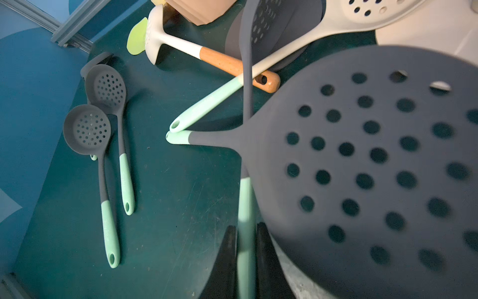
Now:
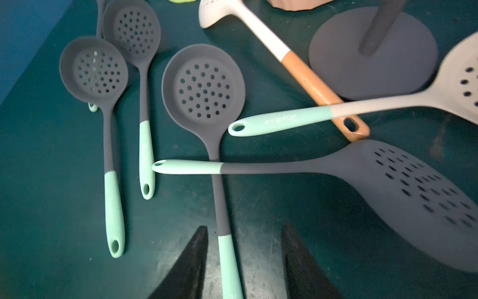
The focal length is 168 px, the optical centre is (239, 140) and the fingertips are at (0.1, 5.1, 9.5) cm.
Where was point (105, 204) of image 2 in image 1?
[103, 228]
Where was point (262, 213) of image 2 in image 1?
[206, 198]
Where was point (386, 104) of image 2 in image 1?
[287, 50]
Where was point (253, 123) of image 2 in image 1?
[184, 116]
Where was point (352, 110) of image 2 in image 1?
[260, 67]
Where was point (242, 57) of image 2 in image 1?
[194, 74]
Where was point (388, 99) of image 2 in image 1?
[288, 45]
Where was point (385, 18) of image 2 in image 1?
out of view
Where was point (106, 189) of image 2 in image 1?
[103, 215]
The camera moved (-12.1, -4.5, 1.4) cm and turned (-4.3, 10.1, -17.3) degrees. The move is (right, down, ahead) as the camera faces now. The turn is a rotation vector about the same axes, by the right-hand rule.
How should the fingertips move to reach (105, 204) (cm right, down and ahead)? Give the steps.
Match in image 1: (103, 228)
Lens distortion: small
With the camera's turn undone = (103, 228) rotated by (4.3, -10.1, 17.3) degrees = (27, 172)
Shift in x = 27 - 105 = -78 px
Pixels from centre = 27 - 239 = -212 px
Depth = (focal length × move right - pixels from centre × move ahead) / shift = (168 × (-12.1) - (-212) × 1.4) / (-78) = (-2032.8 - (-296.8)) / (-78) = -1736 / (-78) = 22.3 cm
Right of the camera ≈ -17.9 cm
Down from the camera ≈ 8.0 cm
Offset = (right, down, depth) - fingertips = (-17.9, 8.0, 22.3) - (0.1, 5.1, 9.5) = (-18.0, 2.9, 12.8) cm
Between the fingers? no
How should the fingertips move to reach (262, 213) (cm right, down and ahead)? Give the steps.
Match in image 1: (206, 198)
Lens distortion: small
With the camera's turn undone = (206, 198) rotated by (4.3, -10.1, 17.3) degrees = (160, 170)
Shift in x = 160 - 262 = -102 px
Pixels from centre = 160 - 239 = -79 px
Depth = (focal length × move right - pixels from centre × move ahead) / shift = (168 × (-12.1) - (-79) × 1.4) / (-102) = (-2032.8 - (-110.6)) / (-102) = -1922.2 / (-102) = 18.8 cm
Right of the camera ≈ 2.6 cm
Down from the camera ≈ 7.6 cm
Offset = (right, down, depth) - fingertips = (2.6, 7.6, 18.8) - (0.1, 5.1, 9.5) = (2.5, 2.5, 9.3) cm
Between the fingers? no
